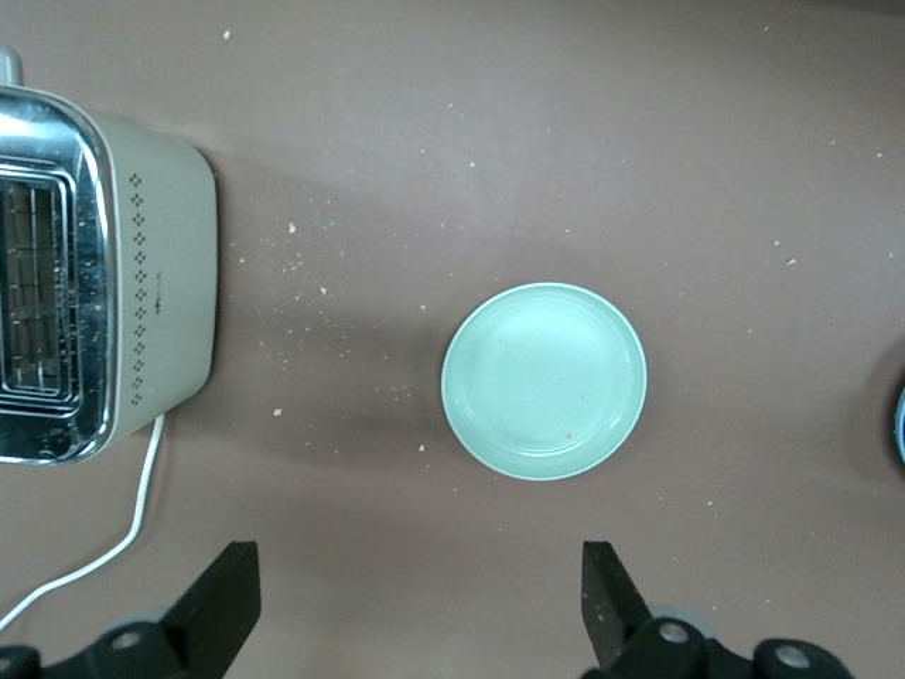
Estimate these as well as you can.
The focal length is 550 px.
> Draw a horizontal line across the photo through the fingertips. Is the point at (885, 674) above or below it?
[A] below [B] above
A
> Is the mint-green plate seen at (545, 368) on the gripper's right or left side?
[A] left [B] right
B
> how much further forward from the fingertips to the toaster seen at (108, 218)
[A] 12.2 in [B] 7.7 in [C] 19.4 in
B
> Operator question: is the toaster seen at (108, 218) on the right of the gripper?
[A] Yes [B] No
B
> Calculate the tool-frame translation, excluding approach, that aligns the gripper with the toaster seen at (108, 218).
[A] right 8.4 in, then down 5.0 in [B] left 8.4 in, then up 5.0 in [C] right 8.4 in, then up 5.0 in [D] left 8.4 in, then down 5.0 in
B
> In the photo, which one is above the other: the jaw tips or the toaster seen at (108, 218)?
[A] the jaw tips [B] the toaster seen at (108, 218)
B
